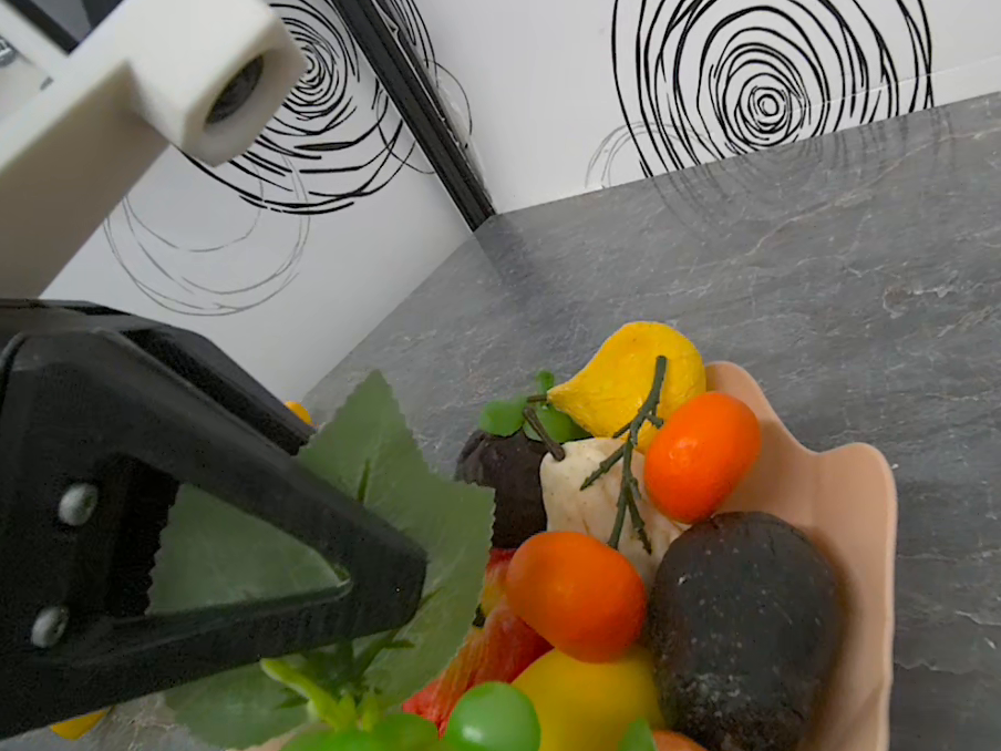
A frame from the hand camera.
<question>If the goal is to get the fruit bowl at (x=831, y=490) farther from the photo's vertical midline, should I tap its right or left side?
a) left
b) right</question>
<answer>a</answer>
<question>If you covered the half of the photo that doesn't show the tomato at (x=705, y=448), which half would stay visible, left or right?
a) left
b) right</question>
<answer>b</answer>
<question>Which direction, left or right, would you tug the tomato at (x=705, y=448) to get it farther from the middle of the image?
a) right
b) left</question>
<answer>a</answer>
